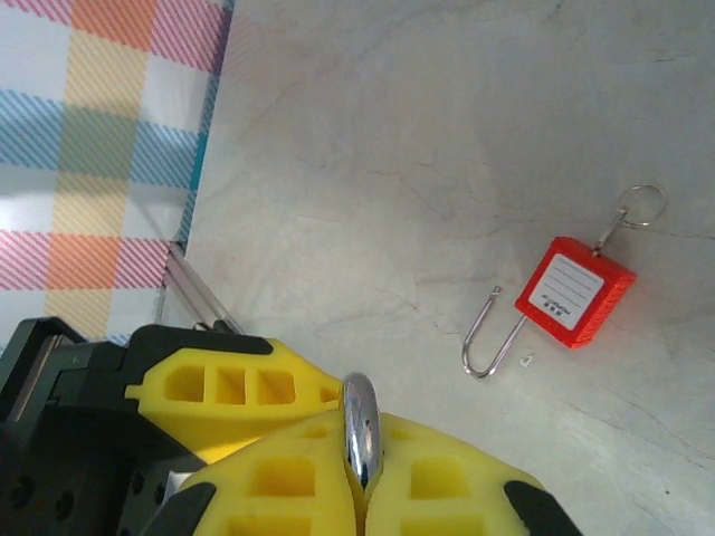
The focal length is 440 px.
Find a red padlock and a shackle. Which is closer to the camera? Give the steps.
Red padlock: pixel (573, 290), depth ≈ 21.7 cm
Shackle: pixel (360, 430), depth ≈ 7.2 cm
Comparison: 7.2 < 21.7
Answer: shackle
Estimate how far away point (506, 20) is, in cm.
26.9
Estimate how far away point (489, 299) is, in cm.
27.4
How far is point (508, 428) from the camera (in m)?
0.264
